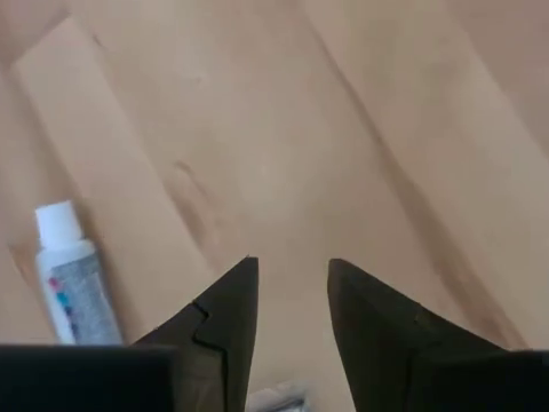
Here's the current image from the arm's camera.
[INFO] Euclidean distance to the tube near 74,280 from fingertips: 11.1 cm
